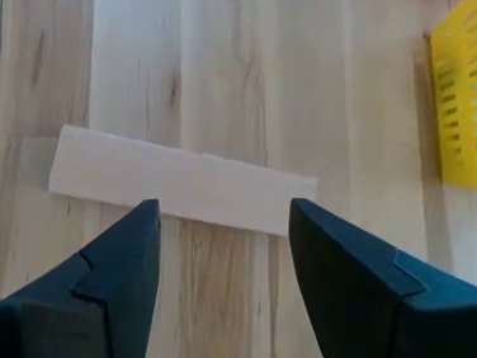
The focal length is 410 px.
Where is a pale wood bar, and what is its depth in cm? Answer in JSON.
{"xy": [180, 192], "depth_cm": 19.0}
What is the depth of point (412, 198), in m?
0.223
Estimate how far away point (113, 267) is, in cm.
6.9
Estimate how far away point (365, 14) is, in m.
0.234
